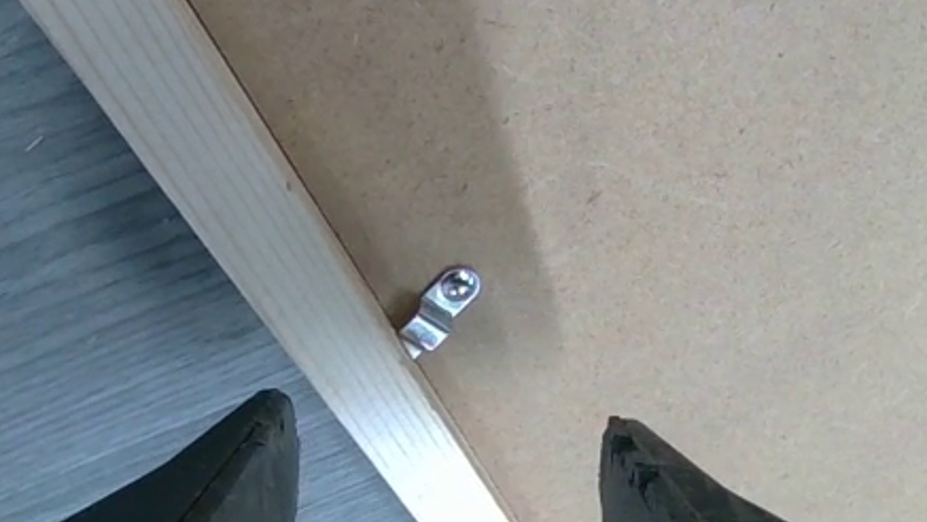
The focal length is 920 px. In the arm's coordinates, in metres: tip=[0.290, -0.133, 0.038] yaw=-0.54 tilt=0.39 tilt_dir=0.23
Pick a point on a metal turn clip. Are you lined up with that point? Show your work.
Metal turn clip: pixel (444, 308)
Going straight down, the gripper lands at: (418, 345)
Offset right in the picture ~ 0.005 m
Offset up in the picture ~ 0.005 m
Picture right, in the arm's axes = (cos(yaw), sin(yaw)) = (cos(-0.54), sin(-0.54)) = (0.858, -0.514)
Picture up, in the arm's axes = (-sin(yaw), cos(yaw)) = (0.514, 0.858)
Move = offset right * picture right + offset up * picture up = 0.005 * (0.858, -0.514) + 0.005 * (0.514, 0.858) = (0.007, 0.002) m
Goal = tip + move = (0.290, -0.133) + (0.007, 0.002) = (0.297, -0.131) m
Distance to move = sqrt(0.007**2 + 0.002**2) = 0.007 m
Lined up (within 0.02 m)? 0.007 < 0.02, so yes
